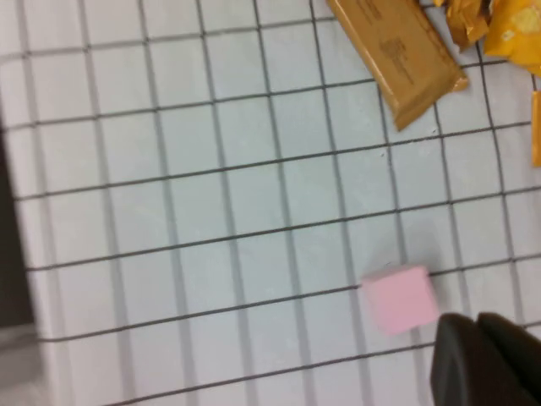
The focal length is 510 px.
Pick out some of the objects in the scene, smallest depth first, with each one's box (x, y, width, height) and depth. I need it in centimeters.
- pink cube: [363, 266, 77, 68], 34.1 cm
- yellow snack wrapper: [434, 0, 55, 51], 34.7 cm
- yellow snack wrapper: [484, 0, 57, 76], 36.5 cm
- brown snack bar: [327, 0, 141, 130], 36.7 cm
- yellow snack wrapper: [532, 91, 9, 76], 39.4 cm

